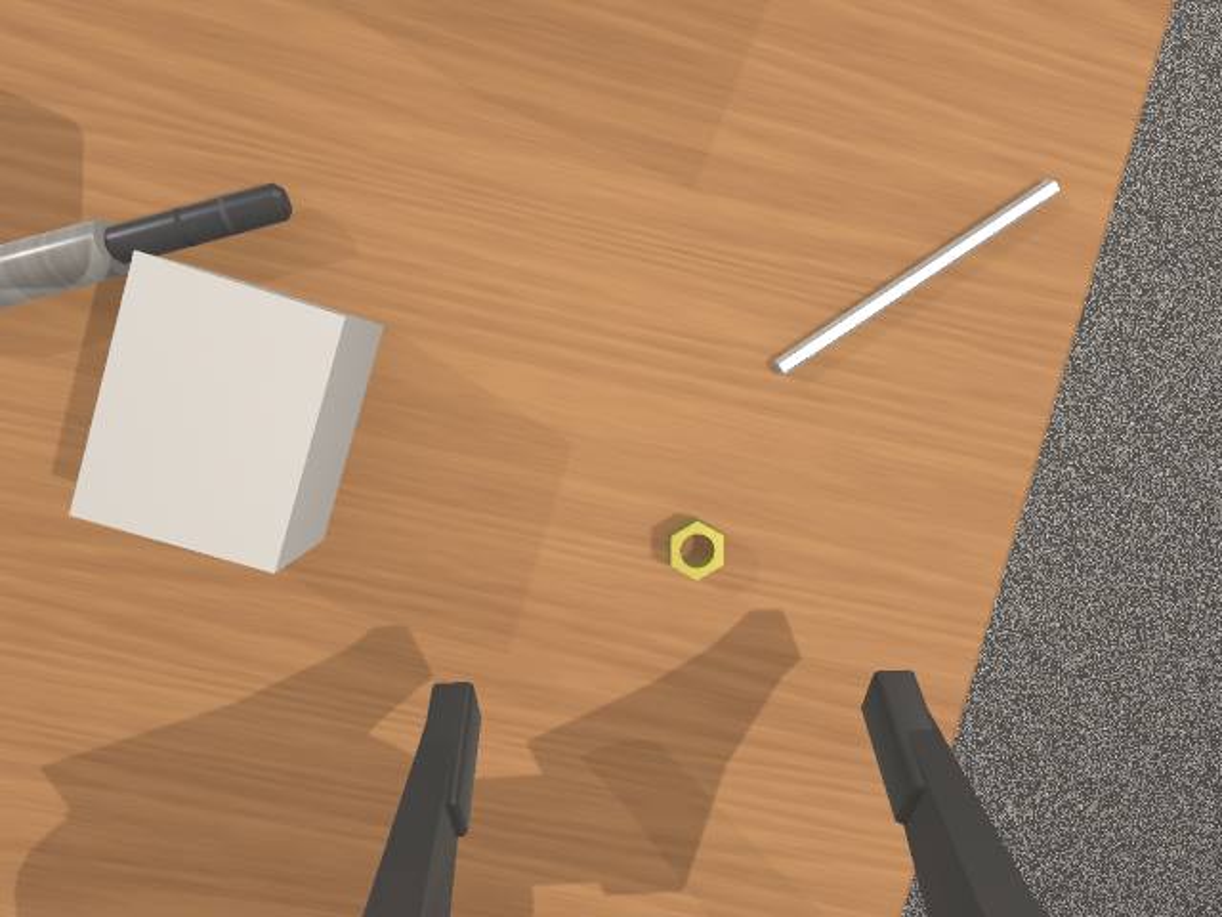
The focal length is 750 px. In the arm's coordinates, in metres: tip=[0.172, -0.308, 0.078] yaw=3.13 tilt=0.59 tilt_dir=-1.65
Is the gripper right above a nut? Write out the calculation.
Nut: at (701, 564)
Going straight down, the gripper lands at: (658, 649)
Offset right in the picture ≈ 0.008 m
Offset up in the picture ≈ 0.017 m
Picture right, in the arm's axes = (cos(yaw), sin(yaw)) = (cos(3.13), sin(3.13)) = (-1.000, 0.012)
Picture up, in the arm's axes = (-sin(yaw), cos(yaw)) = (-0.012, -1.000)
Move = offset right · picture right + offset up · picture up = 0.008 · (-1.000, 0.012) + 0.017 · (-0.012, -1.000) = (-0.008, -0.017) m
Target = tip + move = (0.172, -0.308) + (-0.008, -0.017) = (0.164, -0.325) m
Distance to move = √((-0.008)² + (-0.017)²) = 0.019 m
Lined up (within 0.02 m)? 0.019 < 0.02, so yes
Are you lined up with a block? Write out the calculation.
Block: at (224, 415)
Going straight down, the gripper lands at: (658, 649)
Offset right in the picture ≈ -0.068 m
Offset up in the picture ≈ 0.048 m
Picture right, in the arm's axes = (cos(yaw), sin(yaw)) = (cos(3.13), sin(3.13)) = (-1.000, 0.012)
Picture up, in the arm's axes = (-sin(yaw), cos(yaw)) = (-0.012, -1.000)
Move = offset right · picture right + offset up · picture up = -0.068 · (-1.000, 0.012) + 0.048 · (-0.012, -1.000) = (0.067, -0.049) m
Target = tip + move = (0.172, -0.308) + (0.067, -0.049) = (0.239, -0.357) m
Distance to move = √(0.067² + (-0.049)²) = 0.083 m
Lined up (within 0.02 m)? 0.083 ≥ 0.02, so no
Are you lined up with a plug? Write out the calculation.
Plug: at (115, 245)
Going straight down, the gripper lands at: (658, 649)
Offset right in the picture ≈ -0.089 m
Offset up in the picture ≈ 0.076 m
Picture right, in the arm's axes = (cos(yaw), sin(yaw)) = (cos(3.13), sin(3.13)) = (-1.000, 0.012)
Picture up, in the arm's axes = (-sin(yaw), cos(yaw)) = (-0.012, -1.000)
Move = offset right · picture right + offset up · picture up = -0.089 · (-1.000, 0.012) + 0.076 · (-0.012, -1.000) = (0.088, -0.077) m
Target = tip + move = (0.172, -0.308) + (0.088, -0.077) = (0.260, -0.385) m
Distance to move = √(0.088² + (-0.077)²) = 0.117 m
Lined up (within 0.02 m)? 0.117 ≥ 0.02, so no
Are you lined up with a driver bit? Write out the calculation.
Driver bit: at (917, 277)
Going straight down, the gripper lands at: (658, 649)
Offset right in the picture ≈ 0.047 m
Offset up in the picture ≈ 0.069 m
Picture right, in the arm's axes = (cos(yaw), sin(yaw)) = (cos(3.13), sin(3.13)) = (-1.000, 0.012)
Picture up, in the arm's axes = (-sin(yaw), cos(yaw)) = (-0.012, -1.000)
Move = offset right · picture right + offset up · picture up = 0.047 · (-1.000, 0.012) + 0.069 · (-0.012, -1.000) = (-0.048, -0.068) m
Target = tip + move = (0.172, -0.308) + (-0.048, -0.068) = (0.124, -0.376) m
Distance to move = √((-0.048)² + (-0.068)²) = 0.083 m
Lined up (within 0.02 m)? 0.083 ≥ 0.02, so no
